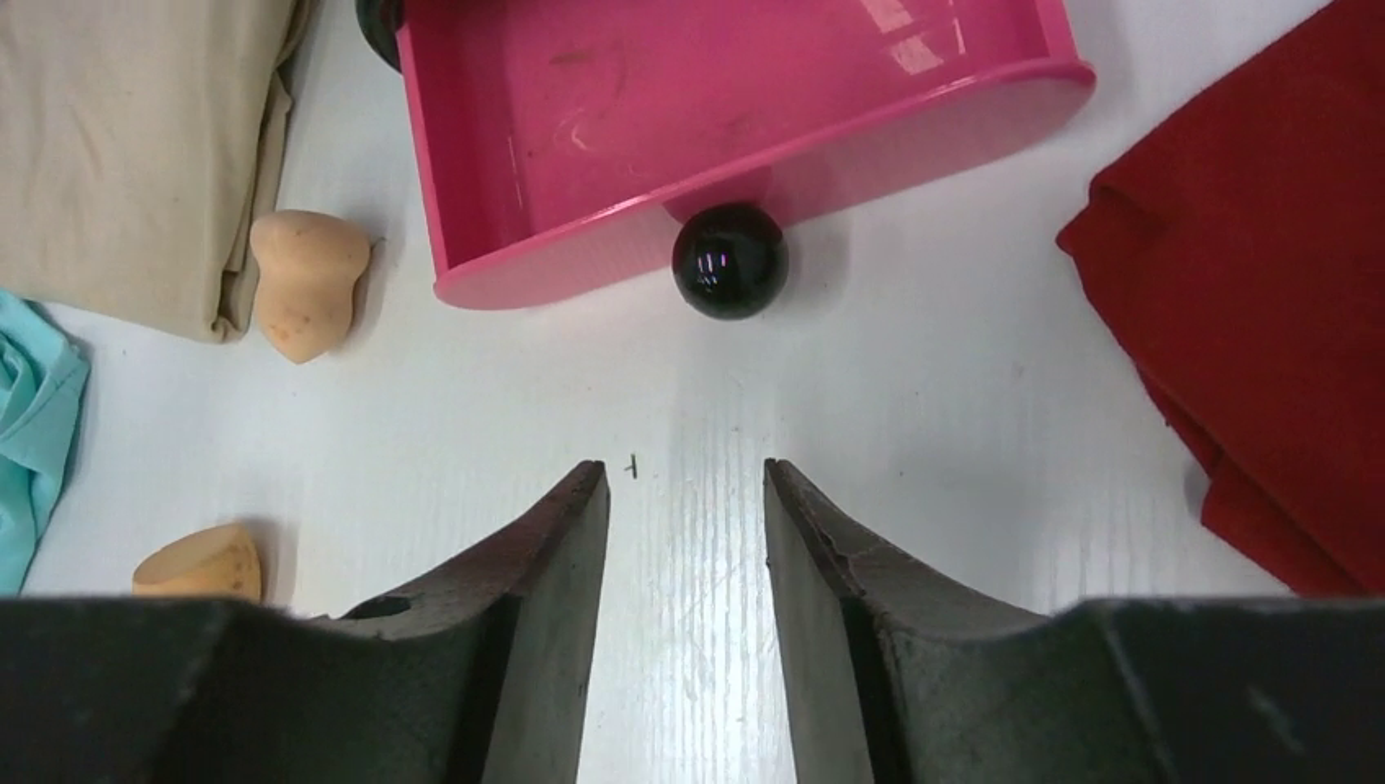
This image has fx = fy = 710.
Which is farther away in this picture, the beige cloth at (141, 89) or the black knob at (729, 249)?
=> the beige cloth
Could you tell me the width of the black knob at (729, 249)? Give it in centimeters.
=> 2.9 cm
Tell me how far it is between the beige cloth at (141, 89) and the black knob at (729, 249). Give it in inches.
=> 12.0 in
